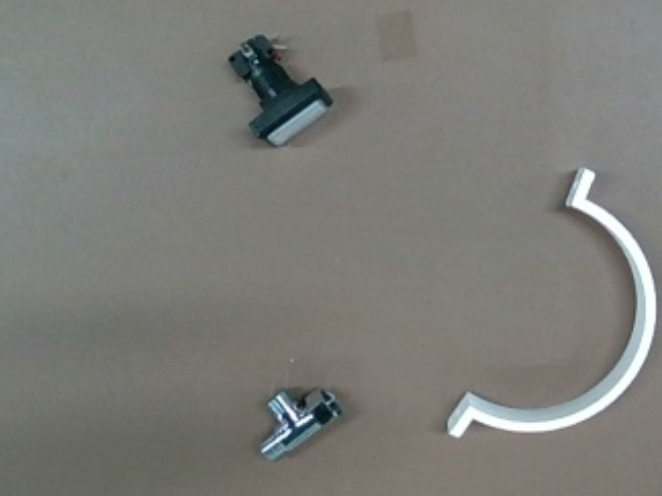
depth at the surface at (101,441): 56.2 centimeters
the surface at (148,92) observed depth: 53.4 centimeters
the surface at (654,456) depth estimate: 51.7 centimeters
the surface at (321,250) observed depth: 53.1 centimeters
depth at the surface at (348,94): 51.9 centimeters
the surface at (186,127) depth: 53.4 centimeters
